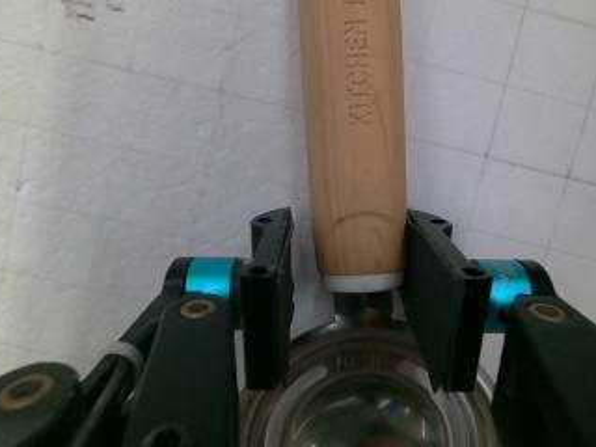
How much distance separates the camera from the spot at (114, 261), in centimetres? 10.9 cm.
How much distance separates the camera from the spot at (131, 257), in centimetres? 10.9 cm.
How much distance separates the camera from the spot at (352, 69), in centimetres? 8.7 cm.
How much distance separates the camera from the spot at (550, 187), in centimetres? 10.8 cm.
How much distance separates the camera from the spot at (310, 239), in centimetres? 11.0 cm.
